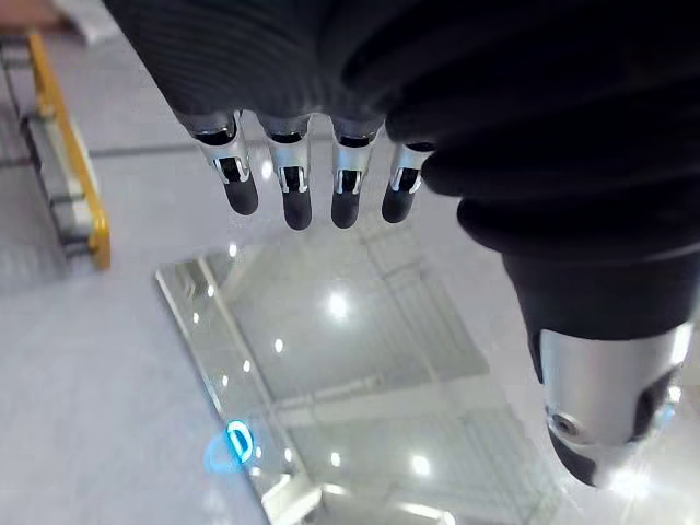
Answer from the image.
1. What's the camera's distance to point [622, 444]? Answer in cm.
16.1 centimeters
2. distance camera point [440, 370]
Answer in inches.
29.6 inches
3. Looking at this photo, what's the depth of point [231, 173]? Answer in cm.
14.7 centimeters
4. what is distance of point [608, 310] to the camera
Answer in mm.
118 millimeters
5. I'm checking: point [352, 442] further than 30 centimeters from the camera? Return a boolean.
True
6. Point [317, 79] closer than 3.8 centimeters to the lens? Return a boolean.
False
